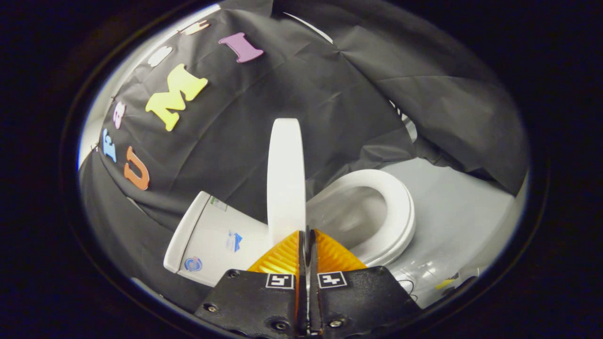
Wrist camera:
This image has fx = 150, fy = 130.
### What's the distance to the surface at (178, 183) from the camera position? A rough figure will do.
Around 767 mm

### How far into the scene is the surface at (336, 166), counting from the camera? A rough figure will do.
Around 1067 mm

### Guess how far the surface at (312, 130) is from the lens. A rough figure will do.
Around 910 mm

